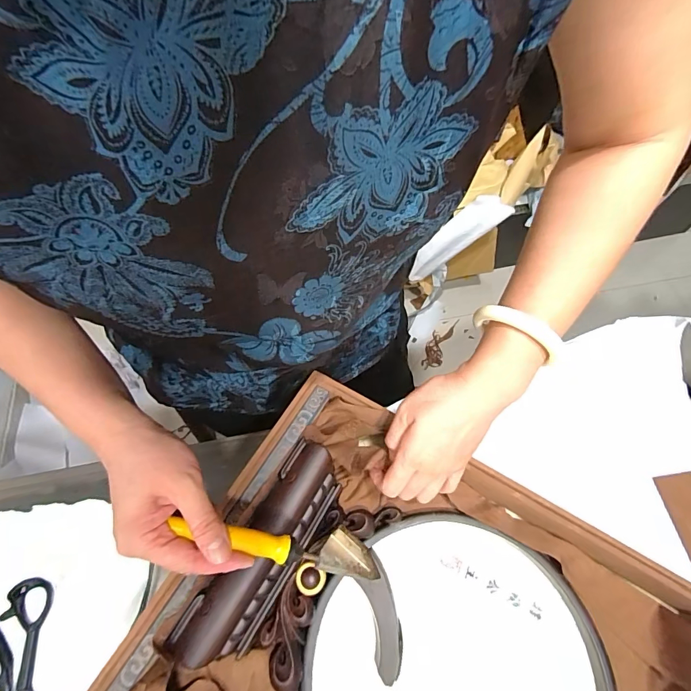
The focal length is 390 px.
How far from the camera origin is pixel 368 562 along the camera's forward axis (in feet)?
1.115

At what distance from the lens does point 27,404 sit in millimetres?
1422

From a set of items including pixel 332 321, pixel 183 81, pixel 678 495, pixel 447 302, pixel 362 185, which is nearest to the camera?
pixel 183 81

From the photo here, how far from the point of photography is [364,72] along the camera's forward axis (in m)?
0.150

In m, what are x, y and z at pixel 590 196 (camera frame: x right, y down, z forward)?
(0.184, -0.112, 0.295)

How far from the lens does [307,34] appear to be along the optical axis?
0.138 m

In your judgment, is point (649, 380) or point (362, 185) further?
point (649, 380)

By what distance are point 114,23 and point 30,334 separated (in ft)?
0.837

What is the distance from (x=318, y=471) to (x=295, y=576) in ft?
0.328

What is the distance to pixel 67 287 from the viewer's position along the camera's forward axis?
19.7cm

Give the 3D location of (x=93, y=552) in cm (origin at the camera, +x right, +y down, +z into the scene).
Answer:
(-32.2, 26.4, 50.0)

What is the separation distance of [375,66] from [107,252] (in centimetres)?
13.9

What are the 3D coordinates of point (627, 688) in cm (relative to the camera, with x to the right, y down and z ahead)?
(26.0, 31.7, 36.2)

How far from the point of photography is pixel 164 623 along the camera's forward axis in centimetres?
33.5

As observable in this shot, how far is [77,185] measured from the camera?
156mm

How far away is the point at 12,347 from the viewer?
28.8 cm

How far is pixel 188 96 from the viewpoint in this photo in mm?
132

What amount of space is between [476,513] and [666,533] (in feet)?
0.962

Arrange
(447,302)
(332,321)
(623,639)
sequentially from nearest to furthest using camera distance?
(332,321)
(623,639)
(447,302)

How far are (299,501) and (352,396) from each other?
0.119 m

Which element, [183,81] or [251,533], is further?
[251,533]

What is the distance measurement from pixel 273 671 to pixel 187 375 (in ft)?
0.967

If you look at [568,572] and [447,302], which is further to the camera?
[447,302]
